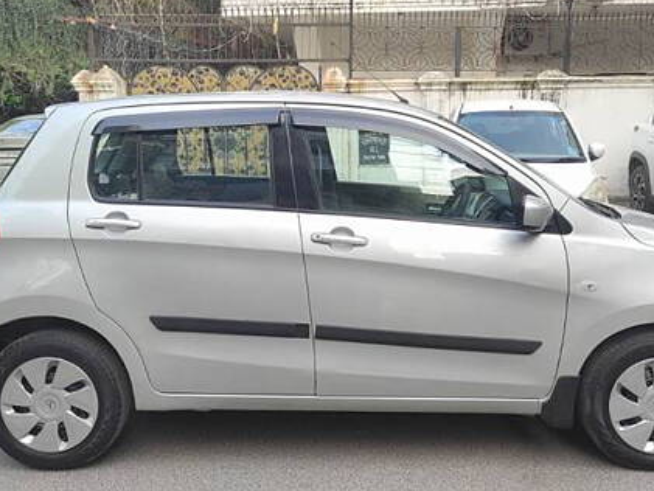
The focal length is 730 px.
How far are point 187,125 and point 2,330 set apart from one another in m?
1.32

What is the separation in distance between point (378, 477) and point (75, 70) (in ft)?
67.0

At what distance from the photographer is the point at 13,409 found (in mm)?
3588

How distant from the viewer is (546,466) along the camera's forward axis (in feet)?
11.5

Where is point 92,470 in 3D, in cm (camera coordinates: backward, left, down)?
(-361, 111, 107)

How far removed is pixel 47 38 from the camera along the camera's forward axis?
64.9 ft

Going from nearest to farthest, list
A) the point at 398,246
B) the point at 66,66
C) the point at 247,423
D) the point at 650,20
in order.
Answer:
1. the point at 398,246
2. the point at 247,423
3. the point at 650,20
4. the point at 66,66

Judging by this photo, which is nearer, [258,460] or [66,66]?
[258,460]

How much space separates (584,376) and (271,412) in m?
1.74

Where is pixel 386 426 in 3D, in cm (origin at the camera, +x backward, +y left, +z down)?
(-400, -32, 97)

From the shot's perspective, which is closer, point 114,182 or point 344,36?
point 114,182

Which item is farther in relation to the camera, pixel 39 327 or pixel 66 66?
pixel 66 66

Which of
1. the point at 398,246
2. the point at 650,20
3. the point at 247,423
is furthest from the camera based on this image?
the point at 650,20

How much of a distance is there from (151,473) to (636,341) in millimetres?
2356

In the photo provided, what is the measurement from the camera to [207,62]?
34.9 ft

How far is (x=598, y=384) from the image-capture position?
3.40 meters

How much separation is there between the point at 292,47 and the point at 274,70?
5028 mm

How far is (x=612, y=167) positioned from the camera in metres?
11.0

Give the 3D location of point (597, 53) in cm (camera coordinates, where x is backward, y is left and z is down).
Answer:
(-1327, -503, -357)

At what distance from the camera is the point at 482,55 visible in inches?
496

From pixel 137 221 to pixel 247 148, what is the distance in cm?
62

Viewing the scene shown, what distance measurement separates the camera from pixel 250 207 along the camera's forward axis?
348cm

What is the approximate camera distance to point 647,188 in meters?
9.34
